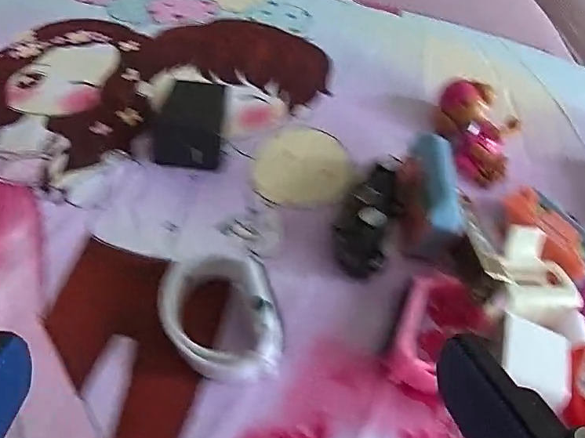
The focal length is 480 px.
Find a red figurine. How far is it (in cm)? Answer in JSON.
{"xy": [461, 117], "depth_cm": 30.0}
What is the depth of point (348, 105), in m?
0.326
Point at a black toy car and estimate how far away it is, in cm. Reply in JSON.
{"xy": [365, 216], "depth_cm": 22.6}
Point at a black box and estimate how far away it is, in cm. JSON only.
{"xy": [187, 128], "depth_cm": 26.9}
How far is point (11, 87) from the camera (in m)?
0.317
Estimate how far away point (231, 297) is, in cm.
22.6
